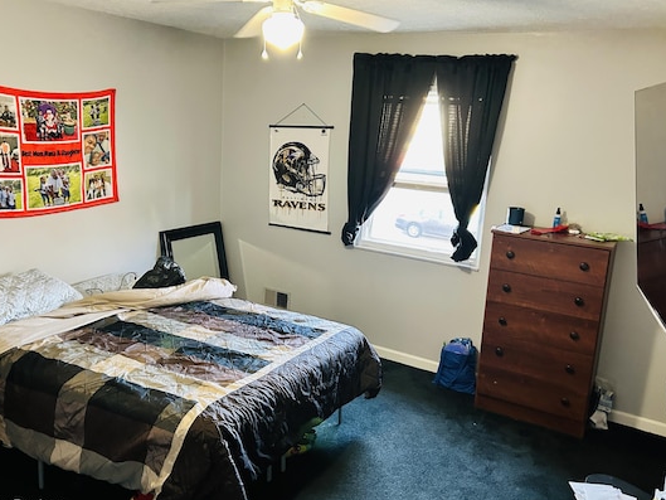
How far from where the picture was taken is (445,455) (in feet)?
10.2

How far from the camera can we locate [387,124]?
3.89m

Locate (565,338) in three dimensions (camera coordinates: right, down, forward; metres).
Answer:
(1.30, 0.49, 3.30)

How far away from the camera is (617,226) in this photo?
3.40 metres

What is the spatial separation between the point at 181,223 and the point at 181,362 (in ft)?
6.41

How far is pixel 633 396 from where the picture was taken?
138 inches

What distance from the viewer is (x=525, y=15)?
292 centimetres

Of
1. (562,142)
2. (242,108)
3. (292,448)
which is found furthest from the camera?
(242,108)

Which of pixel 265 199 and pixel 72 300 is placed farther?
pixel 265 199

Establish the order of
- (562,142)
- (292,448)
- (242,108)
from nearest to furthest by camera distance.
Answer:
(292,448) < (562,142) < (242,108)

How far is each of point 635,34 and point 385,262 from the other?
203cm

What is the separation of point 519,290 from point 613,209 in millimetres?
718

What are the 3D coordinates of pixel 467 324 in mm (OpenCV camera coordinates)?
(904, 498, 3933)

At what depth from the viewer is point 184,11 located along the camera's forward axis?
3195 mm

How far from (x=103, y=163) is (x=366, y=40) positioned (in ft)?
6.35

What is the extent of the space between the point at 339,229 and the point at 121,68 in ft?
6.14

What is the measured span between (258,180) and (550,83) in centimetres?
222

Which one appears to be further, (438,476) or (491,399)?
(491,399)

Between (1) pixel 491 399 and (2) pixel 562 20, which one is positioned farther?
(1) pixel 491 399

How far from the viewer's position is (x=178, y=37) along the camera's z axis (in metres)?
4.03

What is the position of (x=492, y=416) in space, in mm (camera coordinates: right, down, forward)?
(961, 1000, 3546)

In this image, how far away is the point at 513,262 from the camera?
337 cm

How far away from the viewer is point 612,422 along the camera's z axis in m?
3.57
